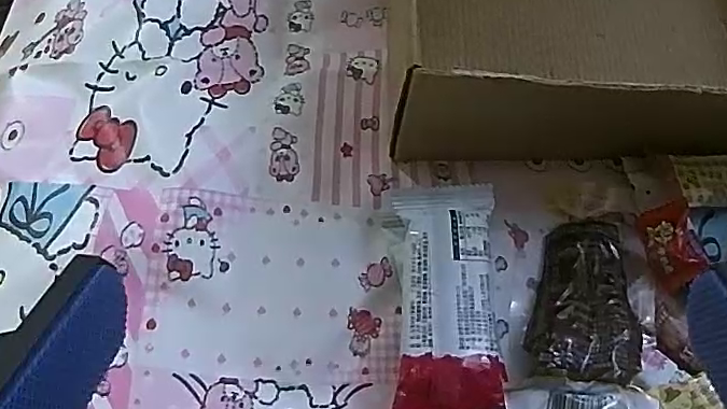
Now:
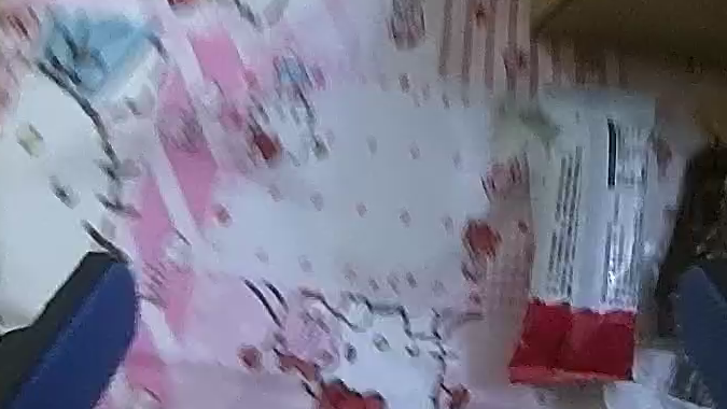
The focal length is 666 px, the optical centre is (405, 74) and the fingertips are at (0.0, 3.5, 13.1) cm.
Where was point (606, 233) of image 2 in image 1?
[456, 294]
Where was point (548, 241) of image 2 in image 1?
[408, 309]
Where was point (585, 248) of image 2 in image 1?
[439, 308]
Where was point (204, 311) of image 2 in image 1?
[140, 399]
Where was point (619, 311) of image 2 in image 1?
[480, 356]
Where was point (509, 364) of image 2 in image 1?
out of view
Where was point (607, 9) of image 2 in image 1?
[437, 121]
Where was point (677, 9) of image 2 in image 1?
[495, 110]
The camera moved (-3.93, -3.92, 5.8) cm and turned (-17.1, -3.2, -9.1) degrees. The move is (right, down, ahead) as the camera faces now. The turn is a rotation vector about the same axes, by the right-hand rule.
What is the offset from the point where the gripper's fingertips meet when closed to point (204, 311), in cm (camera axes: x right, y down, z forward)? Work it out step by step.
Same point in image 1: (140, 399)
Lens distortion: too large to triangulate
Depth ~ 20.5 cm
Right of the camera ~ -6.7 cm
Down from the camera ~ 7.9 cm
From the fingertips = (right, down, depth) - fingertips = (-6.7, 7.9, 20.5) - (0.0, 3.5, 13.1) = (-6.7, 4.4, 7.4) cm
Would the fingertips close on that exact spot? no
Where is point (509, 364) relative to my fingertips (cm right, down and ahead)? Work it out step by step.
Same point in image 1: out of view, so can't triangulate
Depth ~ 19.7 cm
Right of the camera ~ 3.4 cm
Down from the camera ~ 9.3 cm
From the fingertips = (right, down, depth) - fingertips = (3.4, 9.3, 19.7) - (0.0, 3.5, 13.1) = (3.4, 5.8, 6.6) cm
Would the fingertips close on that exact spot? no
